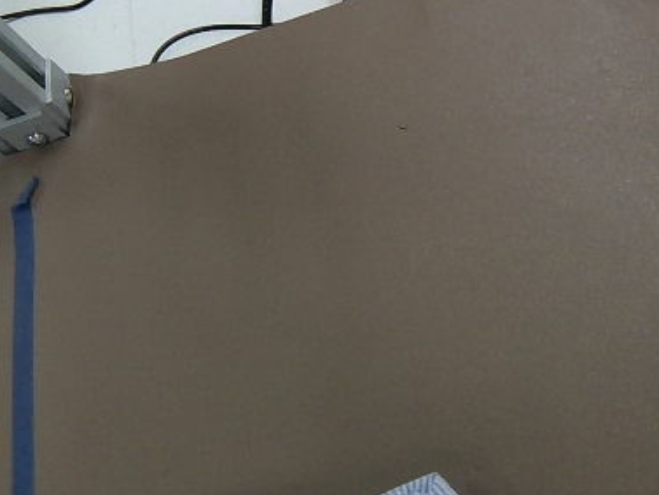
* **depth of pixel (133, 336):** 0.350 m.
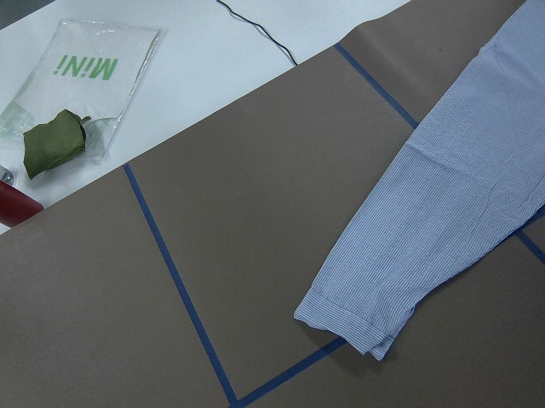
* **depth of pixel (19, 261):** 0.591 m.
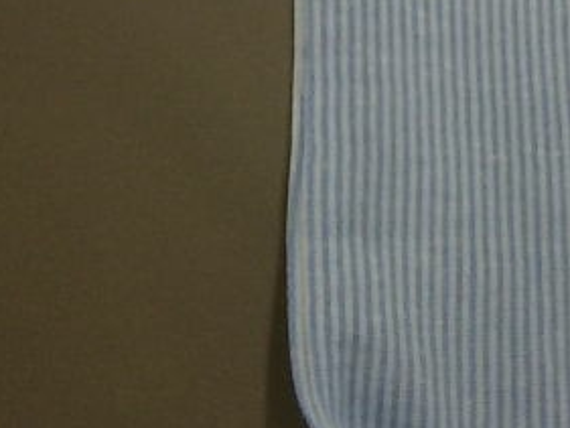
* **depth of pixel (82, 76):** 0.171 m.
